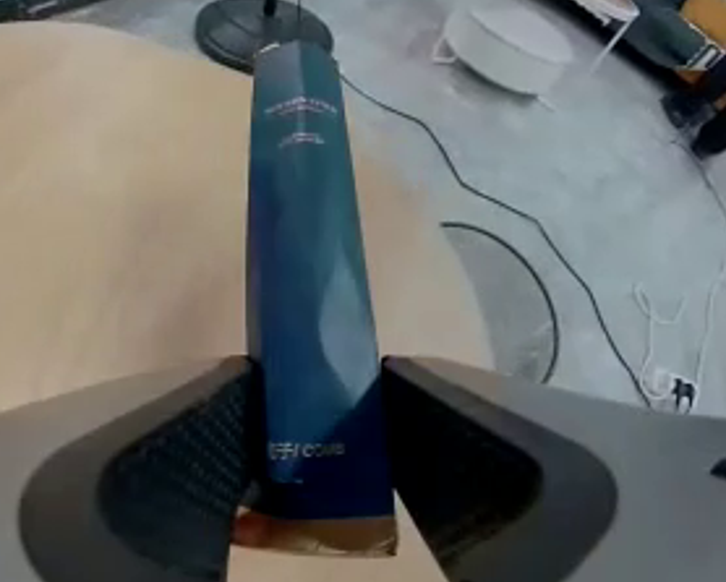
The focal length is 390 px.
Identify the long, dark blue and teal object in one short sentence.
It is a long, narrow box with printed lettering.

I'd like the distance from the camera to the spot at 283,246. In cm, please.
10.7 centimetres

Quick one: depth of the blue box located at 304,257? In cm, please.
10.6 centimetres

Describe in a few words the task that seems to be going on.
Gripping a box over a table

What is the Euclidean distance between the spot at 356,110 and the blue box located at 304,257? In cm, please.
95.2 centimetres

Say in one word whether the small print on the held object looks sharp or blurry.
Blurry

